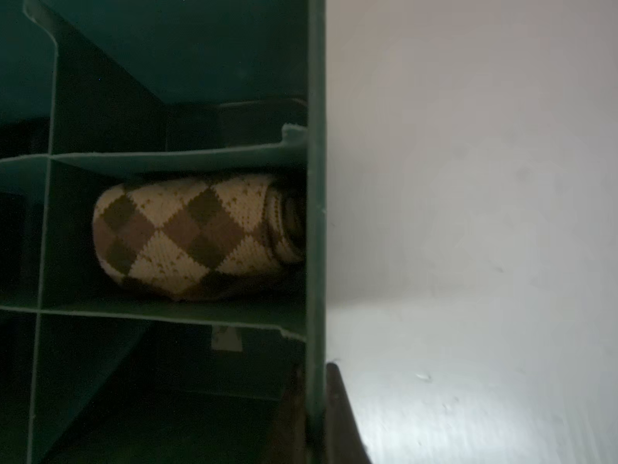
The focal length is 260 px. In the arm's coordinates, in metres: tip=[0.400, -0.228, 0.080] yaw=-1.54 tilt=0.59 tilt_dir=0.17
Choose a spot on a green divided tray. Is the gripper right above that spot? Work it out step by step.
Green divided tray: at (316, 161)
Spot straight below the gripper: (322, 335)
Error right in the image ≈ 0.004 m
Error up in the image ≈ 0.065 m
Image right, in the arm's axes = (cos(yaw), sin(yaw)) = (cos(-1.54), sin(-1.54)) = (0.031, -1.000)
Image up, in the arm's axes = (-sin(yaw), cos(yaw)) = (1.000, 0.031)
Move = error right × image right + error up × image up = 0.004 × (0.031, -1.000) + 0.065 × (1.000, 0.031) = (0.065, -0.002) m
New position = tip + move = (0.400, -0.228) + (0.065, -0.002) = (0.465, -0.230) m
Distance to move = √(0.065² + (-0.002)²) = 0.065 m
Lined up (within 0.02 m)? 0.065 ≥ 0.02, so no
